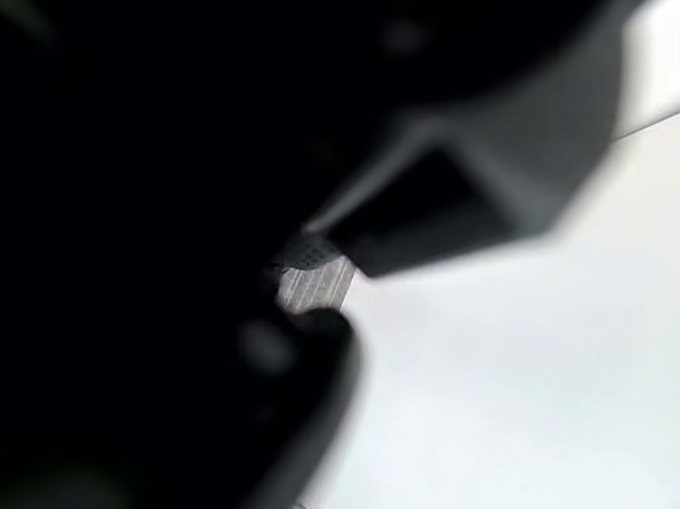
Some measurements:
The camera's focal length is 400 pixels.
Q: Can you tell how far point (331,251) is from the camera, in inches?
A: About 3.4 in.
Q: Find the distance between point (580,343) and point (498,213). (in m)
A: About 0.451 m.
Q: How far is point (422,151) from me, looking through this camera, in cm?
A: About 6.1 cm.
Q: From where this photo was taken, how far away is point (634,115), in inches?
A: About 14.5 in.
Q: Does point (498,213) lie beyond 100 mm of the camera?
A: Nope.
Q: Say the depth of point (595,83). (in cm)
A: About 5.7 cm.
